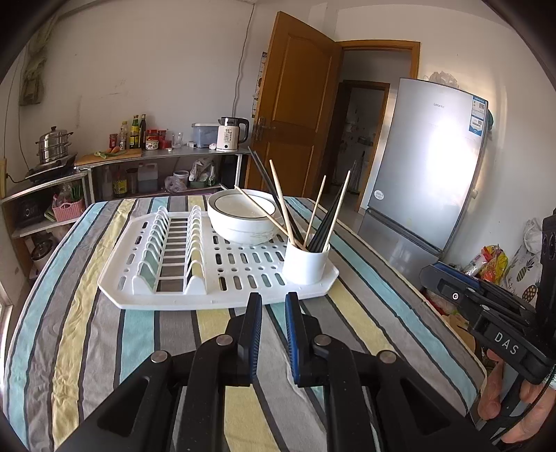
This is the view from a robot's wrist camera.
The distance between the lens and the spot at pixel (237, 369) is 0.07 metres.
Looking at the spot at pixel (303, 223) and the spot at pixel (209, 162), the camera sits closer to the spot at pixel (303, 223).
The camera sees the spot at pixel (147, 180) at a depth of 1.30 metres.
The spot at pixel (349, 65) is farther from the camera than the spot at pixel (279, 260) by 1.92 metres.
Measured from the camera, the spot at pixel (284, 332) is 0.26 metres away.
